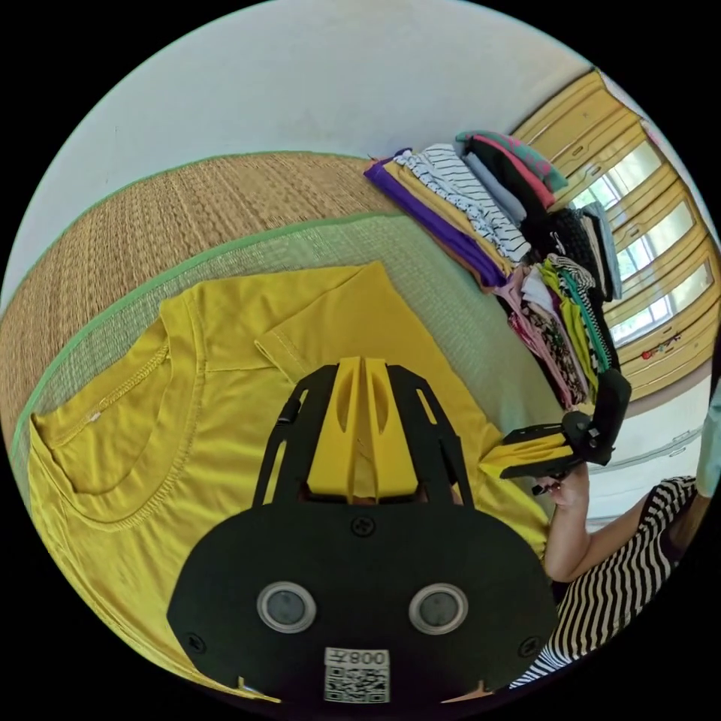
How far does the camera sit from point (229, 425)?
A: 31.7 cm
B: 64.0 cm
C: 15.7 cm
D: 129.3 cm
C

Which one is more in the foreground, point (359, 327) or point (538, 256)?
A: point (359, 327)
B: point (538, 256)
A

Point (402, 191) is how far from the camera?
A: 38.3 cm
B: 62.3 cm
A

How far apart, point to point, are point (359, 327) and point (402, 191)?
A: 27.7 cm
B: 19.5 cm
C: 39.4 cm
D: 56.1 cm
C

